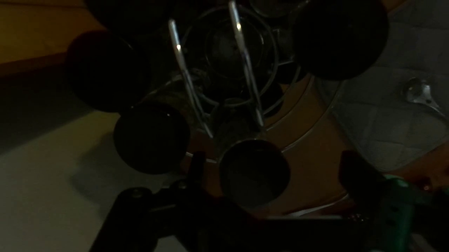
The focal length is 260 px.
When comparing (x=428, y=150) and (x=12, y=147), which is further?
(x=428, y=150)

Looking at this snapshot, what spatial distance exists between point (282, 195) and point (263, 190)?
29.3cm

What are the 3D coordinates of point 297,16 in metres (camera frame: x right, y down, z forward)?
(0.036, -0.056, 0.128)

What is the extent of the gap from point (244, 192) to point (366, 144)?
298 millimetres

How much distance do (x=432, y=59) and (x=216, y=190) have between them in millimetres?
363

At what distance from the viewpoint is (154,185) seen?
0.386 m

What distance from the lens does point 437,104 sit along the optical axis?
353 mm

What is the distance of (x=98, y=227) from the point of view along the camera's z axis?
274mm

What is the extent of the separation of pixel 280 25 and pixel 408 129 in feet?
0.931

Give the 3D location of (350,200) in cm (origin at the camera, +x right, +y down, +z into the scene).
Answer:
(20.5, 12.0, 42.5)

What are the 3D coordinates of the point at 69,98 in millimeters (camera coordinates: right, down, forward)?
(-208, -39, 343)

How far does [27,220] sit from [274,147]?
0.220 meters

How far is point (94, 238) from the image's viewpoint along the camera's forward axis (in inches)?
10.37

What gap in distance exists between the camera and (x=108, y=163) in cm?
33.8

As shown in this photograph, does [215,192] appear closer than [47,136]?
No

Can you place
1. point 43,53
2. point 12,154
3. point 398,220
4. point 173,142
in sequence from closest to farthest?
1. point 398,220
2. point 173,142
3. point 43,53
4. point 12,154

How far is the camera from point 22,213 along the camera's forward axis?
221 millimetres

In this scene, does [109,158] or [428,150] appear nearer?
[109,158]

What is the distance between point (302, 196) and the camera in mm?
432

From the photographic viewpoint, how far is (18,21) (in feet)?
0.632

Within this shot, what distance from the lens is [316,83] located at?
36.0cm

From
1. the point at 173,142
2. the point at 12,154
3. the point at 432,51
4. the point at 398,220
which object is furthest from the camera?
the point at 432,51

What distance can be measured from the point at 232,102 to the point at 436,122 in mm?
333
